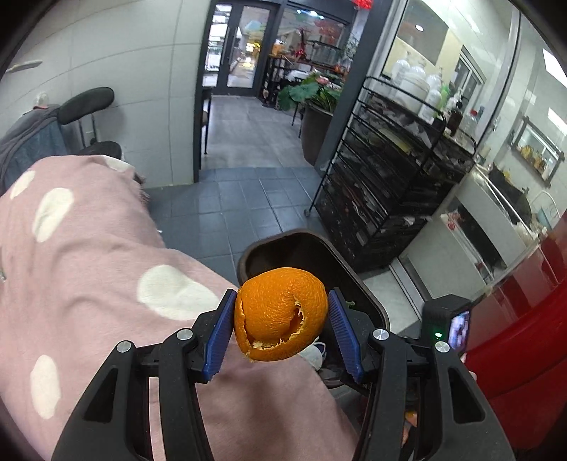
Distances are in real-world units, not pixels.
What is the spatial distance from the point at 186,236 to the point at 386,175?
3.131ft

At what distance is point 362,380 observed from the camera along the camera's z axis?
61 millimetres

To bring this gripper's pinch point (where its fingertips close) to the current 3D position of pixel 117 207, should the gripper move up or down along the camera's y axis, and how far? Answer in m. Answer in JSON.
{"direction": "up", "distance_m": 0.067}

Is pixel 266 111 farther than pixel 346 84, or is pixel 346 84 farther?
pixel 266 111

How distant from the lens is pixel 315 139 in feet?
5.954

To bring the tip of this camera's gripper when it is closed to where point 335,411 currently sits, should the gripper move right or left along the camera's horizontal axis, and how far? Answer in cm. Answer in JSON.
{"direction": "right", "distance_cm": 4.8}

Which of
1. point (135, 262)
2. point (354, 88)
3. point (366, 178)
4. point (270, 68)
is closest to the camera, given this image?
point (135, 262)

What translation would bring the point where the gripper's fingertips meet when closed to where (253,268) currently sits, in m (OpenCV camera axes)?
(-0.063, 0.027, 0.303)

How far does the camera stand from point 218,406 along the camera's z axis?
0.093 metres

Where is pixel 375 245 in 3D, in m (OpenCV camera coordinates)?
(0.404, 0.036, 0.909)

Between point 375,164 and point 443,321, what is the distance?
2.665 feet

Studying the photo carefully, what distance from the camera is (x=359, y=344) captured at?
0.234ft

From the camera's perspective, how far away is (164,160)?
108.3cm

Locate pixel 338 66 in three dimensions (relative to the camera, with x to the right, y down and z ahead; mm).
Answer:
(1019, -3246, 3095)

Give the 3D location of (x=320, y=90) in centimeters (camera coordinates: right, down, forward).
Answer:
(34.1, -139.4, 170.0)

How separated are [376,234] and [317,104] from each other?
4.870 feet

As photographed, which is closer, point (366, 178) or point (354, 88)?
point (366, 178)

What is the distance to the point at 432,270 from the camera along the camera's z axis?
0.984 meters

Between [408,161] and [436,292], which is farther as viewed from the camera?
[436,292]

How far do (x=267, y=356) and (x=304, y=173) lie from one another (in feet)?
5.495

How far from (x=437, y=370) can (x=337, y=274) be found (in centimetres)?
40.3

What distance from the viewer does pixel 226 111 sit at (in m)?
2.764

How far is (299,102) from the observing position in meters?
1.653

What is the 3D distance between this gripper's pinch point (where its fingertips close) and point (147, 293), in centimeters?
10.1

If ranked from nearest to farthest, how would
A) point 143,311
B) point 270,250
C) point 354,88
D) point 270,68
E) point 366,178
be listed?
point 143,311
point 270,250
point 366,178
point 354,88
point 270,68

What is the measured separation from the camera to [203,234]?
1.049 m

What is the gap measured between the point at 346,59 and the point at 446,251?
405.5 cm
